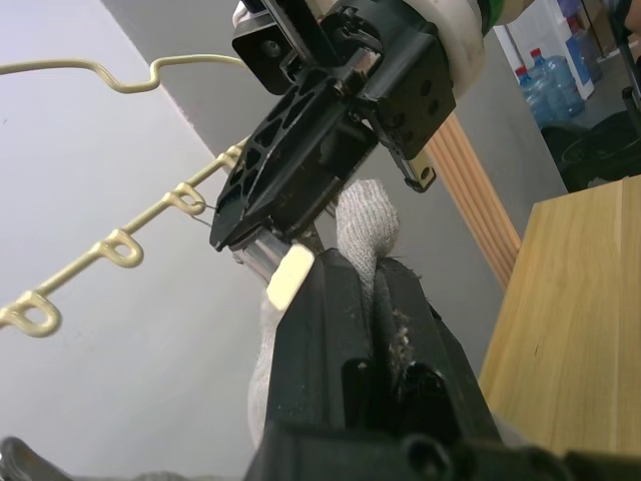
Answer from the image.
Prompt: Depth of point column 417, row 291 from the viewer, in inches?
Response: 3.0

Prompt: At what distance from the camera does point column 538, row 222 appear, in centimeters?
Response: 49.1

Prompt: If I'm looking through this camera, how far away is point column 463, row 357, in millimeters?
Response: 70

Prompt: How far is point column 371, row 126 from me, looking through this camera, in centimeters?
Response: 13.5

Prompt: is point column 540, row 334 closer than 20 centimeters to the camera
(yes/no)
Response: no

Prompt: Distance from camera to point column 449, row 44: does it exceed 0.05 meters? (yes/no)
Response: yes

